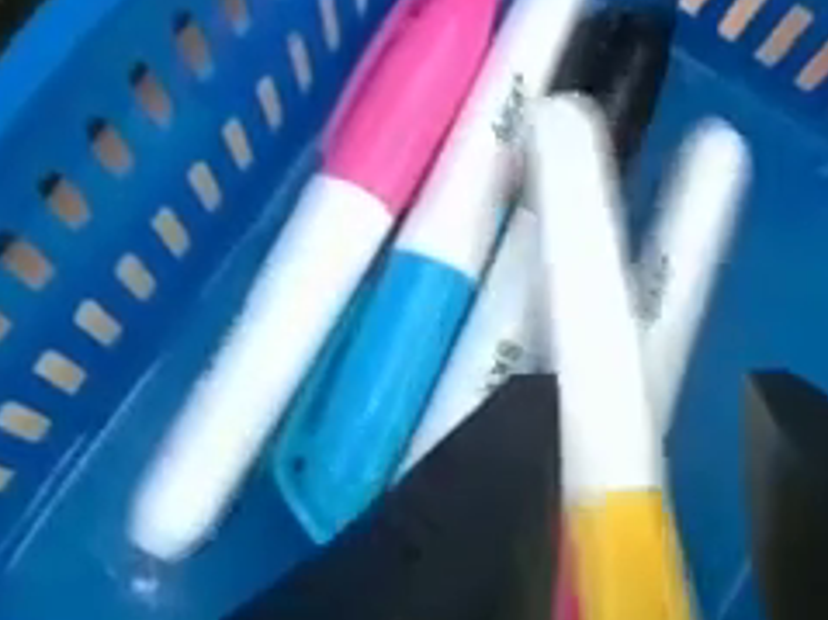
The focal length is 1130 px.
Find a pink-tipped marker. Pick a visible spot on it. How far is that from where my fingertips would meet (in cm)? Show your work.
Where the fingertips would meet: pixel (662, 428), depth ≈ 11.0 cm
Pink-tipped marker: pixel (417, 71), depth ≈ 15.2 cm
Forward = object depth - fingertip depth = 15.2 - 11.0 = 4.2 cm
Right of the fingertips ≈ -2.9 cm
Down from the fingertips ≈ -4.1 cm
Straight-line distance = √(forward² + right² + down²) = √(4.2² + (-2.9)² + (-4.1)²) = 6.5 cm
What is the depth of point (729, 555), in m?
0.154
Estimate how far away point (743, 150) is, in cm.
15.9
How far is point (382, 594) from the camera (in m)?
0.064
